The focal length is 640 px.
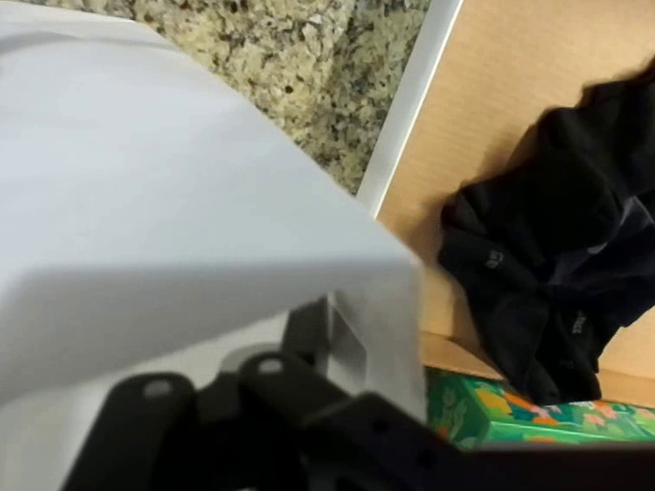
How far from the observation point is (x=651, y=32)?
45.3 cm

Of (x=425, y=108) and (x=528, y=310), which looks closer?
(x=425, y=108)

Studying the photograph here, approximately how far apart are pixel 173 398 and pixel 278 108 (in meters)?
0.341

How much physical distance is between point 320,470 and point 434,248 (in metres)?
0.403

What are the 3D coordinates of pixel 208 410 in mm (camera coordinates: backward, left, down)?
(-113, 21, 29)

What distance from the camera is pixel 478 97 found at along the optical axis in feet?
1.467

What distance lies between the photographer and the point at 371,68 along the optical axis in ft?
1.409

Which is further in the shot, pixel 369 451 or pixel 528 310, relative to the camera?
pixel 528 310

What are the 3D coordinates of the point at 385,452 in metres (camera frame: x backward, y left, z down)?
(-0.086, -0.008, 0.028)

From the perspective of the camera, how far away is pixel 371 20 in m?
0.417

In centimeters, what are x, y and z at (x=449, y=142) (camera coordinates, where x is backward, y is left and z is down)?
(-45.6, -8.9, -7.5)

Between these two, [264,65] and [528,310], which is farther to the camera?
[528,310]

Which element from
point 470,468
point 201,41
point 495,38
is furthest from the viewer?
point 495,38

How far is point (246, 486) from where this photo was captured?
11.9 cm

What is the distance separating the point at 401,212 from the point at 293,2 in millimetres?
164

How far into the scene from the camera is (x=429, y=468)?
0.082 m

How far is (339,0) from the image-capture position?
407 millimetres

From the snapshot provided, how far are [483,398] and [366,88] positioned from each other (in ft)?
0.829

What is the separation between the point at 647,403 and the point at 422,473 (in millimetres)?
575

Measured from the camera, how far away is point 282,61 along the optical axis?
41.6 centimetres

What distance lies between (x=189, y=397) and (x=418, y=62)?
34.9 cm

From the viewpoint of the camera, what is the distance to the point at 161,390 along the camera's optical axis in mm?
109

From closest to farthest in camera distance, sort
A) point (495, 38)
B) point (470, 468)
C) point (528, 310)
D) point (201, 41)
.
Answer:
point (470, 468)
point (201, 41)
point (495, 38)
point (528, 310)
